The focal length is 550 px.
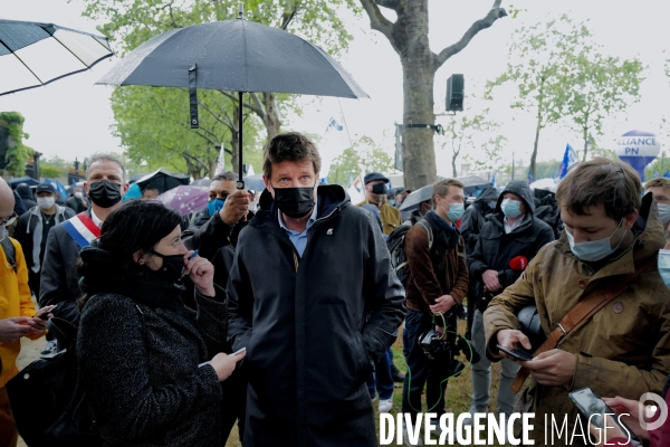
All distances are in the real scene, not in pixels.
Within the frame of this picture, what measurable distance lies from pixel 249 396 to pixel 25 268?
1.80m

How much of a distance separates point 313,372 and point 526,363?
91 cm

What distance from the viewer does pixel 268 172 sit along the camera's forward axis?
2734 millimetres

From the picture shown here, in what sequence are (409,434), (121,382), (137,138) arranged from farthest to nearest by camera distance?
1. (137,138)
2. (409,434)
3. (121,382)

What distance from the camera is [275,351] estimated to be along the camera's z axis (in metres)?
2.46

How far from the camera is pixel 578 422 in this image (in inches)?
91.9

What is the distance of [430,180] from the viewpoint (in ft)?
31.3

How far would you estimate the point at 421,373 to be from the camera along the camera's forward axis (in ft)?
15.4

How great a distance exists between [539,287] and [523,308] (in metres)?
0.16

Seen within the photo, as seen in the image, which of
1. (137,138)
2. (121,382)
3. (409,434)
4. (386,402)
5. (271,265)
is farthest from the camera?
(137,138)

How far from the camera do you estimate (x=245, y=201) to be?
3.34 m

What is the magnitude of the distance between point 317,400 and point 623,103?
30.5 metres

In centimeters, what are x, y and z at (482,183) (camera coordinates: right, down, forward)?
(341, -91, 1259)

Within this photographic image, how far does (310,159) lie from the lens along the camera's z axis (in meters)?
2.71

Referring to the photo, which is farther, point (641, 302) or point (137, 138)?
point (137, 138)

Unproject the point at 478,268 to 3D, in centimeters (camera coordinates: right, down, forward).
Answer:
(137, 43, 521)

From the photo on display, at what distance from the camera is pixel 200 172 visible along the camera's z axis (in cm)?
5275

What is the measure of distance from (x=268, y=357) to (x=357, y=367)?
0.41 m

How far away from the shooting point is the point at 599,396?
6.93ft

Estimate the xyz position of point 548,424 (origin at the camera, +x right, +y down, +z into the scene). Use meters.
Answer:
(0.95, 0.89, 2.42)

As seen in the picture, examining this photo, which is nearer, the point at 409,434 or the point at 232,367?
the point at 232,367

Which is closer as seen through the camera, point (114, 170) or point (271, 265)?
point (271, 265)

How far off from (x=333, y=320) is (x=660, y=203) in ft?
12.8
